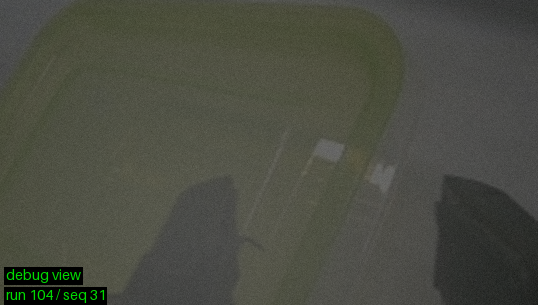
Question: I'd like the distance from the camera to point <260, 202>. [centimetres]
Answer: 18.1 cm

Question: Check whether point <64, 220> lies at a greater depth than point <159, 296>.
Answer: yep

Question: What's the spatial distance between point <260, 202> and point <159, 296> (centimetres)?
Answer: 10.8 cm

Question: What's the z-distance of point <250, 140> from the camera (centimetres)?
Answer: 19.5 cm

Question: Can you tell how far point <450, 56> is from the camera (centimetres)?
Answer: 17.2 cm

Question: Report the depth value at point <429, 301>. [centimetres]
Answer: 14.2 cm

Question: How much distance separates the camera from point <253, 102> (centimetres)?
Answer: 20.1 cm

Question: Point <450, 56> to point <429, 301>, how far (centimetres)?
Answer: 7.7 cm

